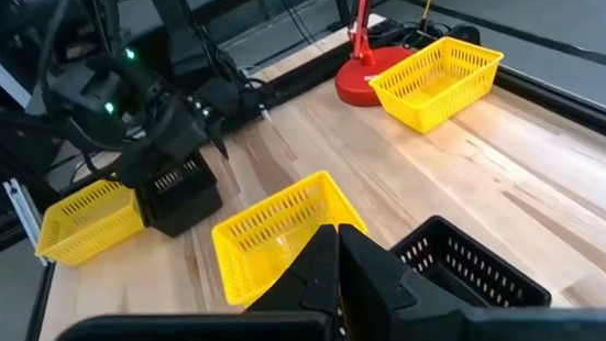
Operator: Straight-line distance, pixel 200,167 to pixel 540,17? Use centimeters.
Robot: 257.9 cm
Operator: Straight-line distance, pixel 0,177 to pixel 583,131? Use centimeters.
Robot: 85.1 cm
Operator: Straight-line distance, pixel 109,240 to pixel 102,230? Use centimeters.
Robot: 2.3 cm
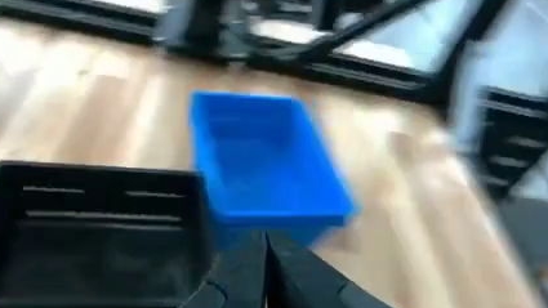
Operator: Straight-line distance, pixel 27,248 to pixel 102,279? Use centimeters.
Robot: 6.4 cm
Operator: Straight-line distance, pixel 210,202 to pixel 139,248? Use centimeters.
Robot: 7.6 cm
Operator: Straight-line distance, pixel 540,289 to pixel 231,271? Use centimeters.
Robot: 46.1 cm
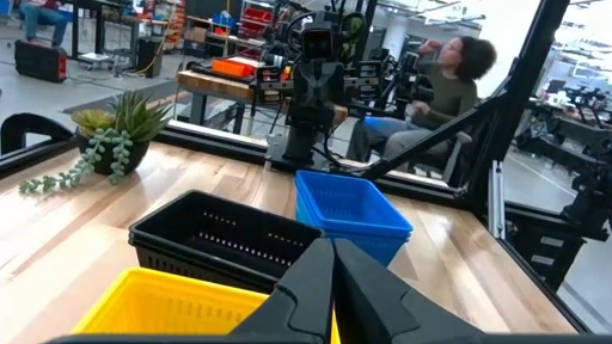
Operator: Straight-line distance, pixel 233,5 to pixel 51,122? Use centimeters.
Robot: 393.5 cm
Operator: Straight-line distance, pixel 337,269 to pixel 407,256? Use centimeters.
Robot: 47.1 cm
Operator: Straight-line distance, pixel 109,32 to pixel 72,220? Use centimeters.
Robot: 496.4 cm
